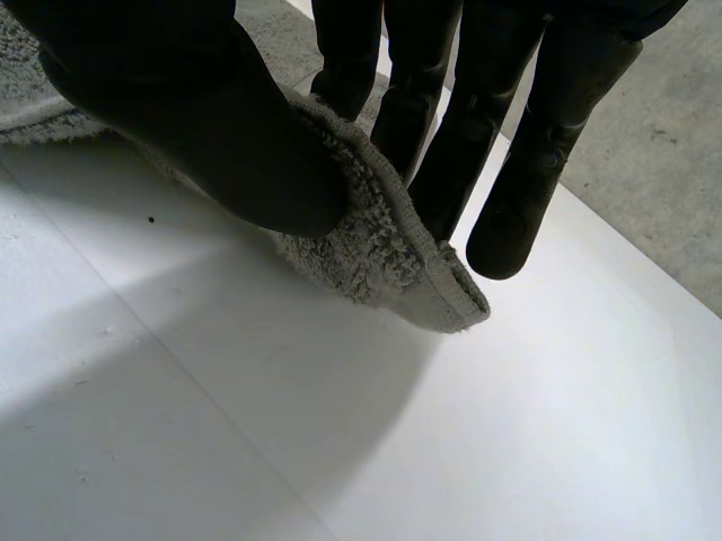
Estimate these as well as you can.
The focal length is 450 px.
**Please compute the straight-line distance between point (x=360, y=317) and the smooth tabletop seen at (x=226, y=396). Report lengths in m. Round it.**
~0.06 m

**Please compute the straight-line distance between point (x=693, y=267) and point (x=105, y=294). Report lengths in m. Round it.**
~0.61 m

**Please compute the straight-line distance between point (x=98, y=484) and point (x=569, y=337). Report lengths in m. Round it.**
~0.24 m

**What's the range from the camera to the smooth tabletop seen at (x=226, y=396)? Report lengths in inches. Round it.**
~5 in

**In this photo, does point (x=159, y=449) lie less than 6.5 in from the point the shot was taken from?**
yes

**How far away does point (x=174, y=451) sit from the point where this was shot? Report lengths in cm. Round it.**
~11 cm

